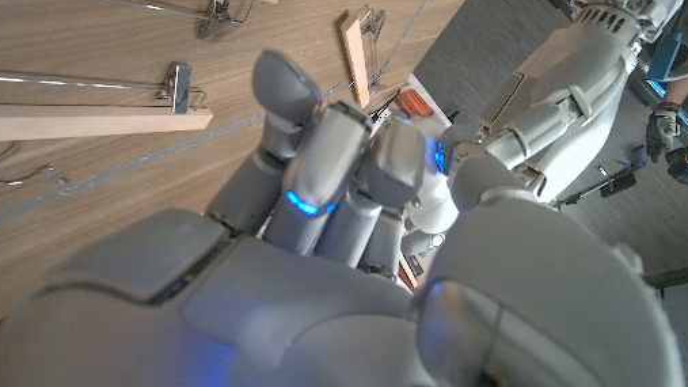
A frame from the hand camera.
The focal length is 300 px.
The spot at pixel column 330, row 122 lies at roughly 8.1 centimeters from the camera.
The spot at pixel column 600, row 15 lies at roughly 19.6 centimeters from the camera.
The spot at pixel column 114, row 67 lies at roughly 27.8 centimeters from the camera.
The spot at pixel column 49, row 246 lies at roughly 41.9 centimeters from the camera.
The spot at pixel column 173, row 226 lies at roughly 7.3 centimeters from the camera.
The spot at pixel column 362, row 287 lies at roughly 6.7 centimeters from the camera.
